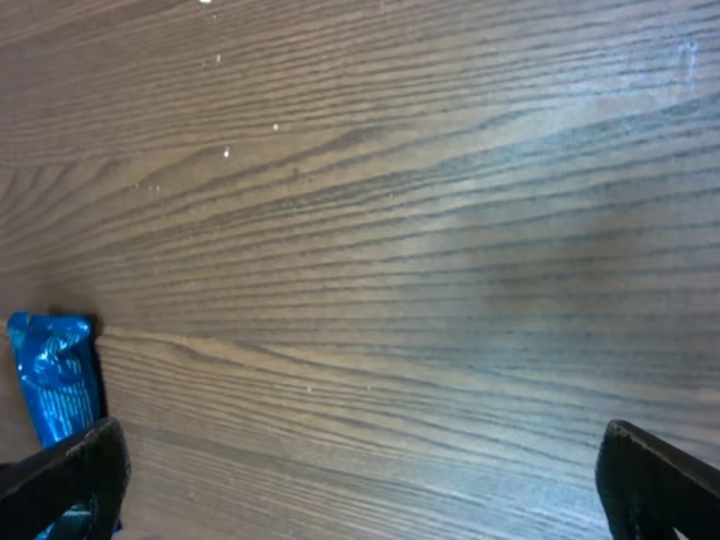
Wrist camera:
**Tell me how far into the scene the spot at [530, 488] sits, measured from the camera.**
24 centimetres

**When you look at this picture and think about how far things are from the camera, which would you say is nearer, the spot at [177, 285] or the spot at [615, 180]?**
The spot at [615, 180]

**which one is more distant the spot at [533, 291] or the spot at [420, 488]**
The spot at [420, 488]

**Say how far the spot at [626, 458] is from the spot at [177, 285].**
29 centimetres

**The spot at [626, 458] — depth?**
9 centimetres

